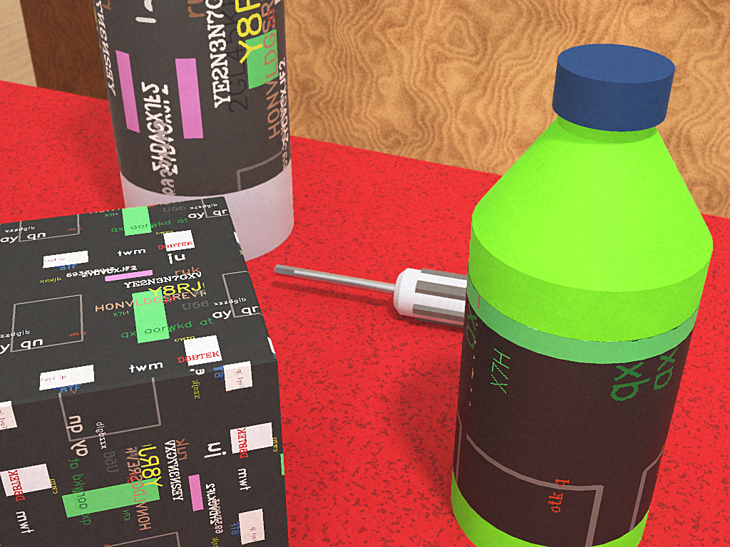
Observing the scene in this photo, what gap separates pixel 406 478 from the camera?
0.34m

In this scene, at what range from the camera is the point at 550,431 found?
0.27 meters

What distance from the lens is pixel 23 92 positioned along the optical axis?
654 millimetres

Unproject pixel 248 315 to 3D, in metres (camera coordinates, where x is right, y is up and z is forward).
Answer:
(-0.033, -0.012, 0.256)

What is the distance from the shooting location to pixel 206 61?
402 mm

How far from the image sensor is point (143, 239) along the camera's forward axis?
0.957 ft

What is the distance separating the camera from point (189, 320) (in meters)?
0.25

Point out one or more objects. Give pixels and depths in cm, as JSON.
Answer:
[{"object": "screwdriver", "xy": [408, 291], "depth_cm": 40.8}]

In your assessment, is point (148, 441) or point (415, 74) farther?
point (415, 74)

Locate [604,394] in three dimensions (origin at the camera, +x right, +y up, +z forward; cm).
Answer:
(6.7, -3.4, 25.5)

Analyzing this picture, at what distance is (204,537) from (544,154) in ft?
0.48

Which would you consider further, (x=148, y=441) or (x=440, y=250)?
(x=440, y=250)

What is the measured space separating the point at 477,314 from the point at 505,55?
1.579ft

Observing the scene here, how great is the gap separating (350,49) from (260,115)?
0.35 meters

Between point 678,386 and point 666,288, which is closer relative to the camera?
point 666,288

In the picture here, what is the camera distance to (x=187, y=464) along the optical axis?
0.25 meters

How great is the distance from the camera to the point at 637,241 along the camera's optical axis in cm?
23.7

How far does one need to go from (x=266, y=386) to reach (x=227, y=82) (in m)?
0.21
